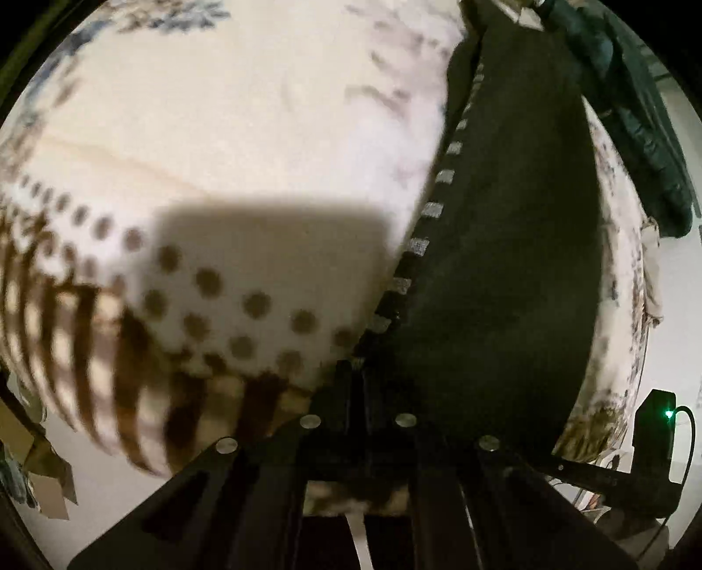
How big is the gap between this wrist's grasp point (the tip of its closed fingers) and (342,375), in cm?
3.2

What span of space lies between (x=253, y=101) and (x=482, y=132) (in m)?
0.119

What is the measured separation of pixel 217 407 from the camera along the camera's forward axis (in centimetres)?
8.2

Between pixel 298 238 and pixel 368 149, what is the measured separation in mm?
52

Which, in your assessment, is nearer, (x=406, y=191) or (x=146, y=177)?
(x=146, y=177)

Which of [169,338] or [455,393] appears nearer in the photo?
[169,338]

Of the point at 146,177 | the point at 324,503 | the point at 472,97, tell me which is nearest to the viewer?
the point at 146,177

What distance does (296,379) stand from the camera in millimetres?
94

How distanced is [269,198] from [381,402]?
0.084m

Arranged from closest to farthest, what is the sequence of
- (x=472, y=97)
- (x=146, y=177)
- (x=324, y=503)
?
1. (x=146, y=177)
2. (x=324, y=503)
3. (x=472, y=97)

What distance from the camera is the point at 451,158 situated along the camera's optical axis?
0.119 m

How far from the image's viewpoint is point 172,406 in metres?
0.074

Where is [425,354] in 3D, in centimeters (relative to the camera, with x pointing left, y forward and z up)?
(-3.0, 10.7, -2.5)

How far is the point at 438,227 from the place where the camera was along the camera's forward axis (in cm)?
11.3

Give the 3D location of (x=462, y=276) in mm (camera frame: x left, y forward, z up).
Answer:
(-46, 108, 8)

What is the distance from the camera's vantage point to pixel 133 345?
69 millimetres

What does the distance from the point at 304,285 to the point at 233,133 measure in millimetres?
69

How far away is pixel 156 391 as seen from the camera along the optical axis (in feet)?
0.237

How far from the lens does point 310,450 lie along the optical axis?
0.229 feet

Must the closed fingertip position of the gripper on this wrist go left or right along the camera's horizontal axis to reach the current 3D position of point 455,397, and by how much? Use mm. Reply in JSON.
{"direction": "right", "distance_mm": 44}

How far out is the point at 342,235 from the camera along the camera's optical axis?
101 millimetres

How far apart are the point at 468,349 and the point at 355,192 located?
0.266ft

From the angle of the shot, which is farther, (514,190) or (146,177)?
(514,190)

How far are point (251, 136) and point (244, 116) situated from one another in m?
0.011

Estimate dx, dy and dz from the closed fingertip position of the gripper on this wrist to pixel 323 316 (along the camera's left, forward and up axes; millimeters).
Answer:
(12, -32, 26)

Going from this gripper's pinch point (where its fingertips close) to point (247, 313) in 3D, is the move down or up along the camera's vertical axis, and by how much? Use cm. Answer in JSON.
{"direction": "up", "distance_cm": 2.8}

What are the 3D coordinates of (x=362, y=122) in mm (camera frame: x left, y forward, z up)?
(-3, 104, 79)
